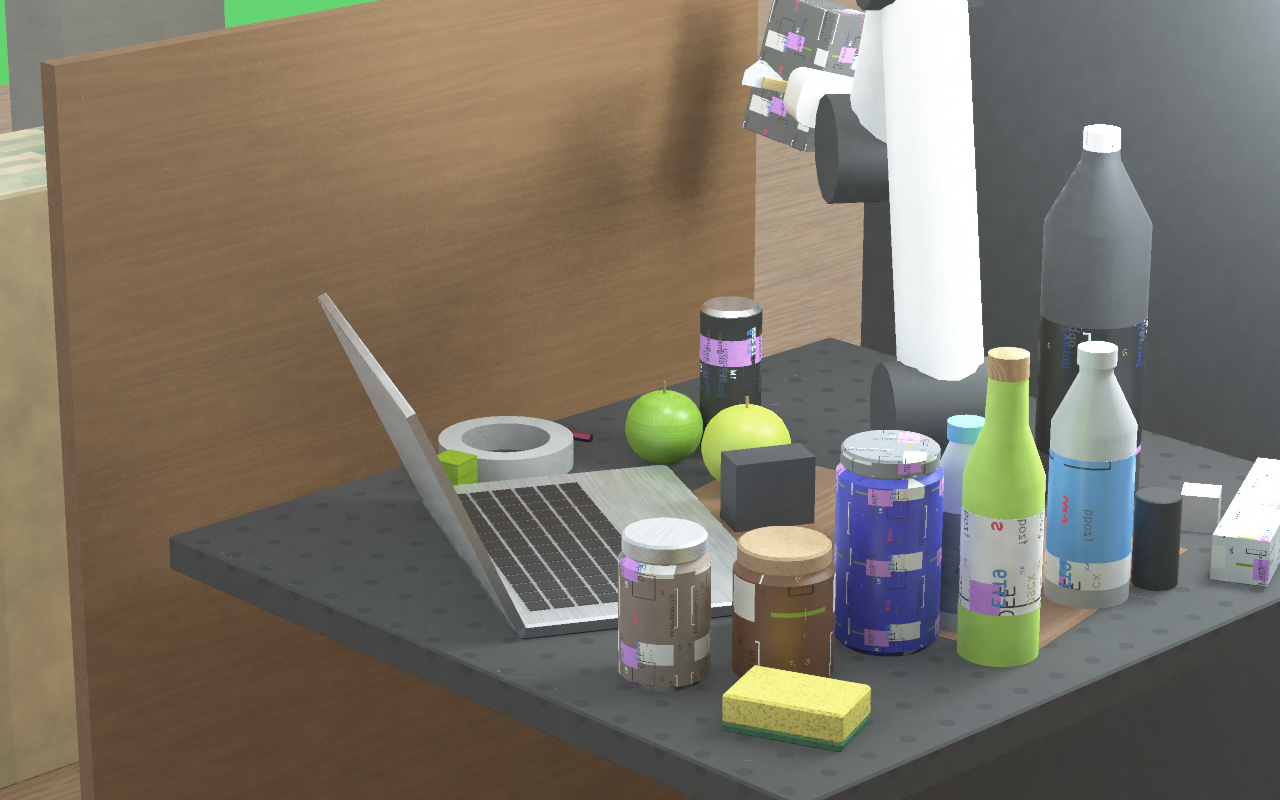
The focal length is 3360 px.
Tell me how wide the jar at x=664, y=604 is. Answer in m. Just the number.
0.07
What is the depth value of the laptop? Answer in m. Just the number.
2.70
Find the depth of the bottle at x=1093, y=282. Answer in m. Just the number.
2.71
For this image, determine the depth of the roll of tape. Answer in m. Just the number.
2.90
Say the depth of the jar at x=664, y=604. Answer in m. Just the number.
2.38
